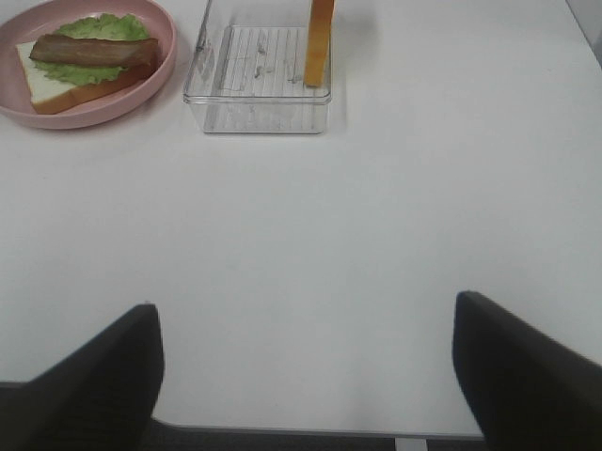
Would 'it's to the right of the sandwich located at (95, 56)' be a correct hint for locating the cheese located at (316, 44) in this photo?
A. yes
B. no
A.
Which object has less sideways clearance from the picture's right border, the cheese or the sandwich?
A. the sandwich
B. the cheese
B.
